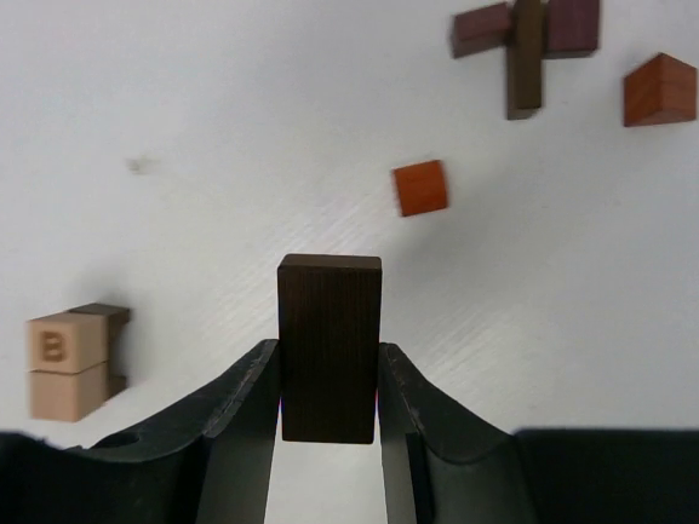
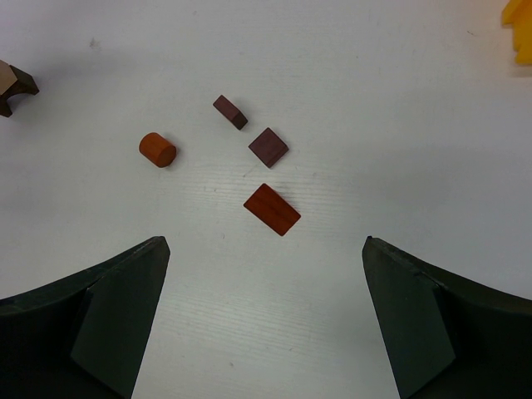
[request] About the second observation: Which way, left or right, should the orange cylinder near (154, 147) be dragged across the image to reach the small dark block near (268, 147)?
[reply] right
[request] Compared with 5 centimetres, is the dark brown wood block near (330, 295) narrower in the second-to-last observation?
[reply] Yes.
